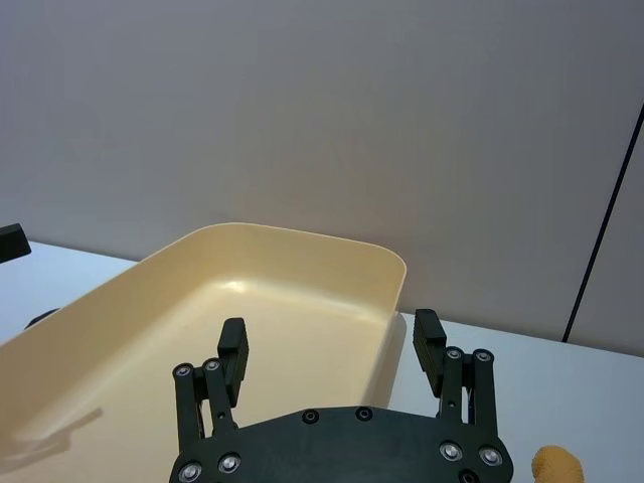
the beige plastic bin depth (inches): 13
